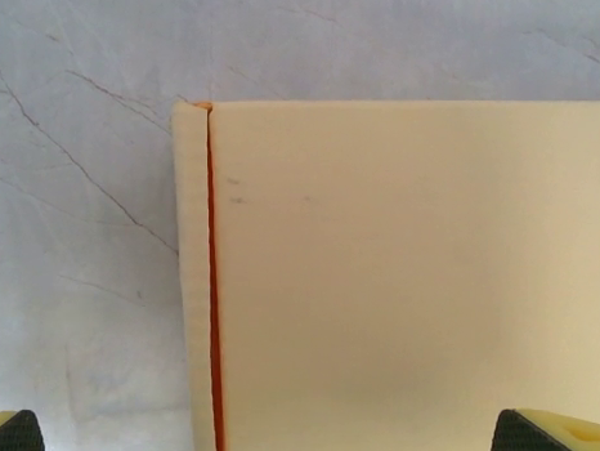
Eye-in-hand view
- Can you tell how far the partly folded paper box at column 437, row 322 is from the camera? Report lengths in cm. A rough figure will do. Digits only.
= 11
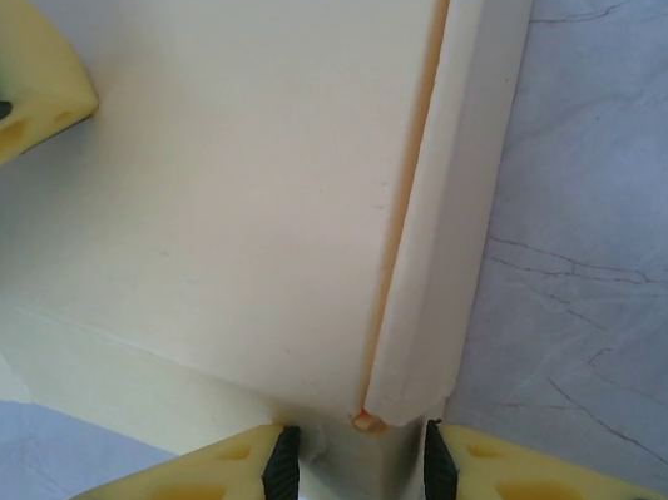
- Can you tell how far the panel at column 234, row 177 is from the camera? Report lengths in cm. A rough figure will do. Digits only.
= 9
